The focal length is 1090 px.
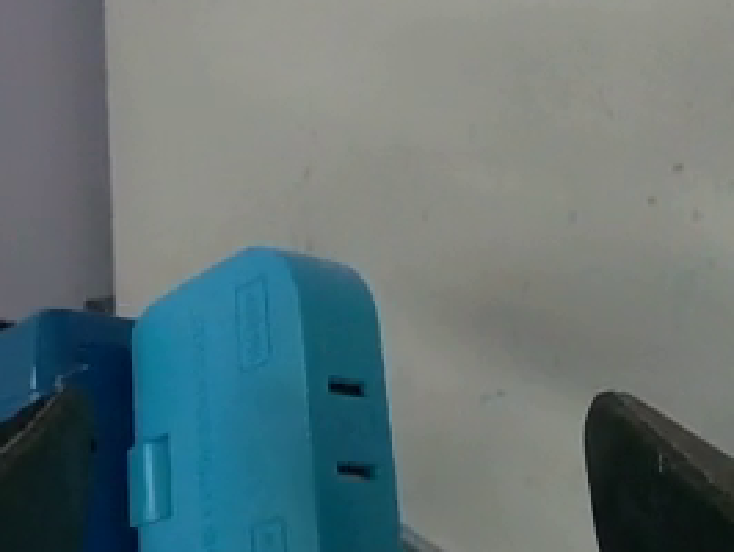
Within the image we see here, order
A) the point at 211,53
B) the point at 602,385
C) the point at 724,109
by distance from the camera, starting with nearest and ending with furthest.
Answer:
the point at 724,109
the point at 602,385
the point at 211,53

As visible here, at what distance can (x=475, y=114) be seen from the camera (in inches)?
16.59

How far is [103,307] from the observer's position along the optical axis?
80.1 cm

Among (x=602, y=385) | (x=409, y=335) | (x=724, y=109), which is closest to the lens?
(x=724, y=109)

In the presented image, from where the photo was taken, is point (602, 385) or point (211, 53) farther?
point (211, 53)

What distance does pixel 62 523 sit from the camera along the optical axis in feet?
0.426

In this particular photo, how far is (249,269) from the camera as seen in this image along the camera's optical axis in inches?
6.83

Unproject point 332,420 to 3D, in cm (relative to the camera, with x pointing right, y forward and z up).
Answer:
(-0.5, 15.9, -2.1)

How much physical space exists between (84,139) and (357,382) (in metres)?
0.644

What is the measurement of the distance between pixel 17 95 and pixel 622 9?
0.497 m

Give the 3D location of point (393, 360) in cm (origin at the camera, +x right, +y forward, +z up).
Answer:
(1.2, 49.3, -3.8)

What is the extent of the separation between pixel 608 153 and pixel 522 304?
0.073 metres

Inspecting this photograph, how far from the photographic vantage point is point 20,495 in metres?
0.113

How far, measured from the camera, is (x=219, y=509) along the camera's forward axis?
0.558ft

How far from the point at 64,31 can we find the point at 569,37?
1.531 ft

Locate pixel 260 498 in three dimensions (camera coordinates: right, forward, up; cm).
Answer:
(-1.6, 16.2, -3.3)

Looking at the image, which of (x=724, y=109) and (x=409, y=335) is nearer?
(x=724, y=109)

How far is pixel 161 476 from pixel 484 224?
261 mm

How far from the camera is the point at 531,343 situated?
41.4 cm

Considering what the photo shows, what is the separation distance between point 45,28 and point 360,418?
63.9cm

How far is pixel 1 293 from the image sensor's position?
758 millimetres

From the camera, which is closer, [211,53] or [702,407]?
[702,407]

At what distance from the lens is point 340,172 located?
1.667 ft
